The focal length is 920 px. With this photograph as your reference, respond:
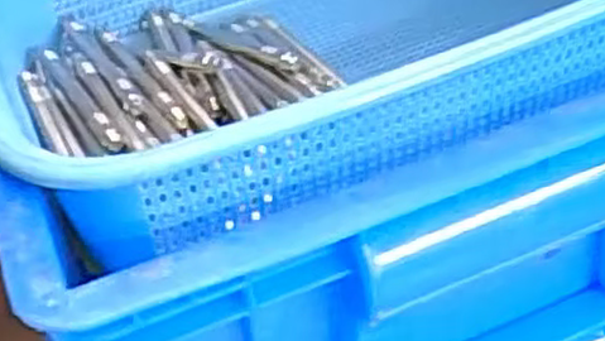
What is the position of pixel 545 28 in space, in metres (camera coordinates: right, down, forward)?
(0.079, -0.046, 0.301)

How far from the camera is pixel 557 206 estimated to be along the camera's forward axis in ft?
1.017

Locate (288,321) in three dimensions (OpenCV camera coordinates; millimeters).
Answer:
(-5, 50, 310)

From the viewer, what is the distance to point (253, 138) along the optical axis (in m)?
0.276

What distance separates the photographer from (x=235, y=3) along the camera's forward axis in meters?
0.457

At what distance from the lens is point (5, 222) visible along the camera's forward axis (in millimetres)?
275

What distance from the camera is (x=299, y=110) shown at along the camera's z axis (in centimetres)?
27.5

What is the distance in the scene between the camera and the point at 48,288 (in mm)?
254

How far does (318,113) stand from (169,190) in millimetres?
53

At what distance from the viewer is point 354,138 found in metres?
0.303

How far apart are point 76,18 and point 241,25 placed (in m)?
0.077

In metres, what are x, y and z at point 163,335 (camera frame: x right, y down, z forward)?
(-0.041, 0.048, 0.269)

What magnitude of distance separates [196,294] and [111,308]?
0.025m

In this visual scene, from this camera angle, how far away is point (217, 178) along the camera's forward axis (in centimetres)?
28.9

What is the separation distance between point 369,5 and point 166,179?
22.1 centimetres

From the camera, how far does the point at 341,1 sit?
1.534 feet
